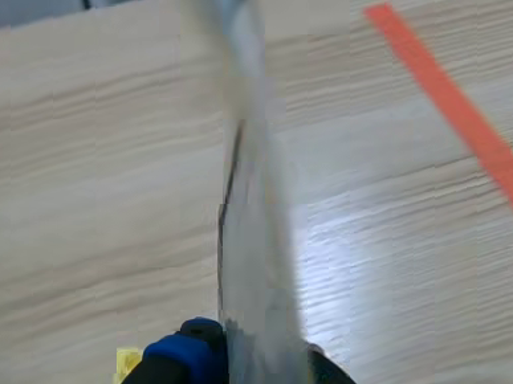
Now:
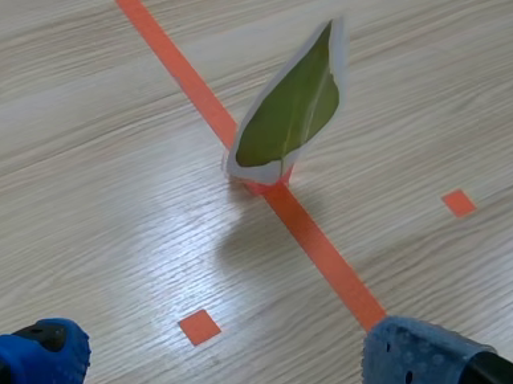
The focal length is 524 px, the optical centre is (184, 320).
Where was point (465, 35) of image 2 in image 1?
out of view
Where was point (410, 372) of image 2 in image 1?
on the gripper
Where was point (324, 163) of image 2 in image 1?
out of view
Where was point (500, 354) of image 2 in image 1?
out of view
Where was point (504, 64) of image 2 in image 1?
out of view
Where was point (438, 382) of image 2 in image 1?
on the gripper
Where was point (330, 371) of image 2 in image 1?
out of view
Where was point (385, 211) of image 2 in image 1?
out of view
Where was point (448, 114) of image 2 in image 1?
out of view
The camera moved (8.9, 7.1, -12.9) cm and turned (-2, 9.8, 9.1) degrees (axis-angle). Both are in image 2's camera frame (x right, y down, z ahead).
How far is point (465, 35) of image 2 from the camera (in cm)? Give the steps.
Same point in image 1: out of view, so can't triangulate
Estimated depth: about 46.2 cm
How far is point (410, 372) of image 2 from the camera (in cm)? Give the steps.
Same point in image 1: it moves with the camera, so can't triangulate
Estimated depth: about 10.8 cm
